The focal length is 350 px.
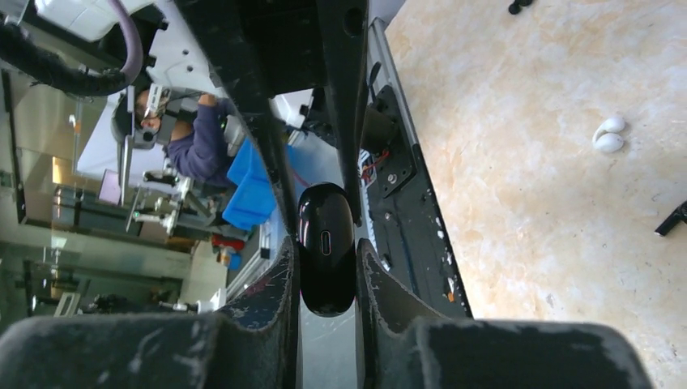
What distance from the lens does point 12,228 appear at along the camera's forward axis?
3.87 m

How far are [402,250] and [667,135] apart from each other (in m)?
0.28

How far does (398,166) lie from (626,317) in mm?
313

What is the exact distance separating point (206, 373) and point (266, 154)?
113 millimetres

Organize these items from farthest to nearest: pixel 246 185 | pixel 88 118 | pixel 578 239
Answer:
pixel 88 118
pixel 246 185
pixel 578 239

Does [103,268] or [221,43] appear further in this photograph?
[103,268]

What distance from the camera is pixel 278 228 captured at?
2.819ft

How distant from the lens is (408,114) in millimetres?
531

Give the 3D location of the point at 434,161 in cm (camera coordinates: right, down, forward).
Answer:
(11.7, -4.5, 45.1)

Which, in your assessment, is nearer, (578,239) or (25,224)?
(578,239)

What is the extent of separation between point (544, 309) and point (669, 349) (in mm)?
79

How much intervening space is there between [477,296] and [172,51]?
43.4 centimetres

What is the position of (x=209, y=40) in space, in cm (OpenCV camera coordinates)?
(-4.6, -5.3, 11.9)

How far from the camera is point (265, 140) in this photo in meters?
0.14

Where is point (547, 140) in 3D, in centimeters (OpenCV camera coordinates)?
(19.0, -5.2, 32.4)

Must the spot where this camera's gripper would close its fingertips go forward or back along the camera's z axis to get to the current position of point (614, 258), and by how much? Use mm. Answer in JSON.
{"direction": "forward", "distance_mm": 106}

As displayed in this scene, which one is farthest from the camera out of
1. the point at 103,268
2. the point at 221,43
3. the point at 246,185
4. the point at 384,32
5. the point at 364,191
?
the point at 103,268

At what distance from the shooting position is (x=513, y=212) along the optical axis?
336 millimetres

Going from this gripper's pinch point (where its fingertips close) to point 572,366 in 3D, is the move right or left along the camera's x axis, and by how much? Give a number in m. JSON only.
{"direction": "right", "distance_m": 0.025}

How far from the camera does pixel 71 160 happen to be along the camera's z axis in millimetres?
3813

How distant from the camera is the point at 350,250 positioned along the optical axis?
0.13m

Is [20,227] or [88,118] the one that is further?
[20,227]

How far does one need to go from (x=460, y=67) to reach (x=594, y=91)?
0.19 metres

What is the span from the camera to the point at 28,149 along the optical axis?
3.73m

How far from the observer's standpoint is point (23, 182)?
3.81 meters

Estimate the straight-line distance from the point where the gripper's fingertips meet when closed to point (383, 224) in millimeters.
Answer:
355

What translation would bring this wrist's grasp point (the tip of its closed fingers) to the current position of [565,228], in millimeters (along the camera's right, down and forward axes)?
(189, 6, 142)
